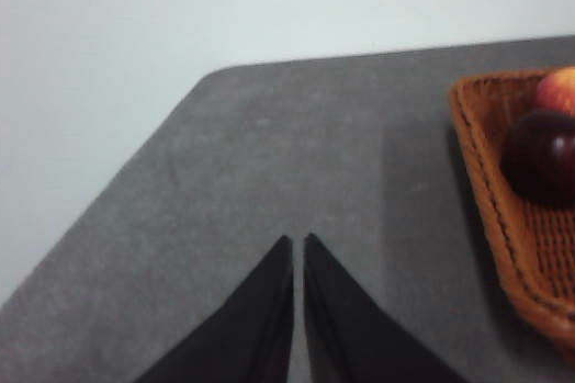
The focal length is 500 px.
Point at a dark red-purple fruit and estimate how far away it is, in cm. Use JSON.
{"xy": [552, 156], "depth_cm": 32.9}
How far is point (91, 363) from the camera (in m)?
0.30
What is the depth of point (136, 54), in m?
0.78
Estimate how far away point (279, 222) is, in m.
0.40
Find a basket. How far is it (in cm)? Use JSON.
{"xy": [567, 261], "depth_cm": 30.5}
